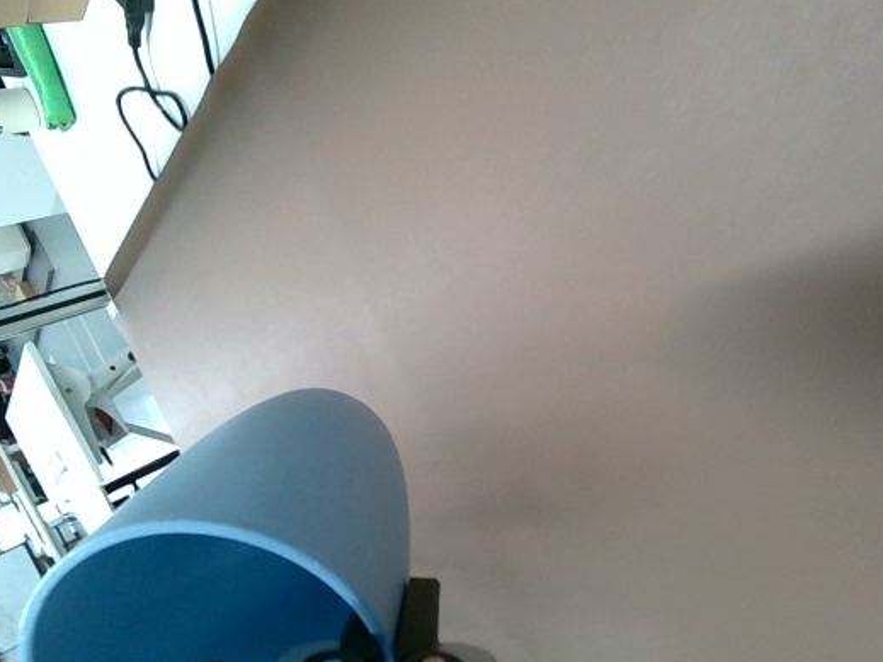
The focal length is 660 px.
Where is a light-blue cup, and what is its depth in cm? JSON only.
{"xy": [244, 559], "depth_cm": 20.7}
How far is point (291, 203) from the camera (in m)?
0.63
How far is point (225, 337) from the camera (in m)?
0.87
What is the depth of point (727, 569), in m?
0.43
